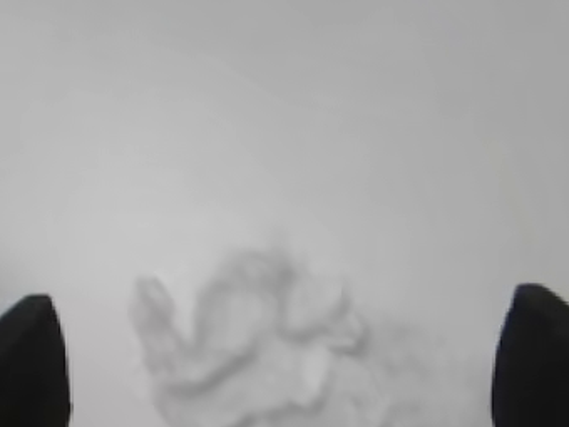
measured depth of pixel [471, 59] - 30.1cm
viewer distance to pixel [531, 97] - 29.8cm
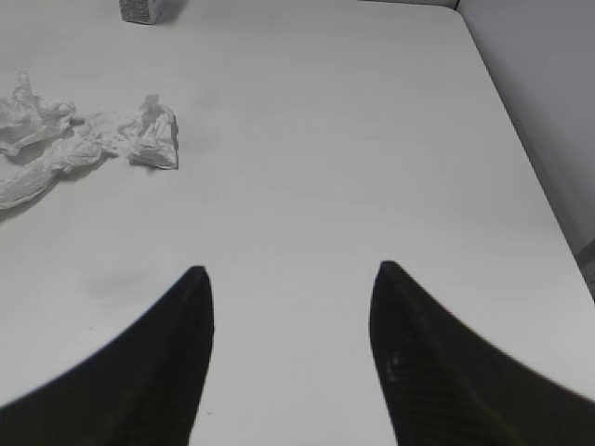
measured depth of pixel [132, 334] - 8.5cm
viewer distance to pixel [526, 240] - 40.0cm
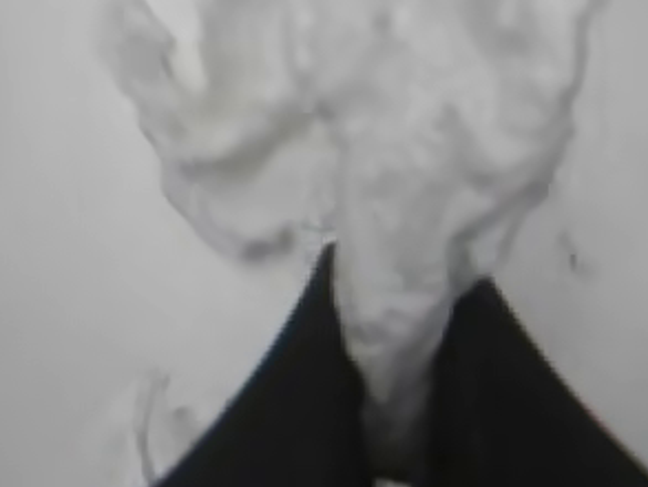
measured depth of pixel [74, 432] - 27.8cm
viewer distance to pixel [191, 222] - 27.7cm
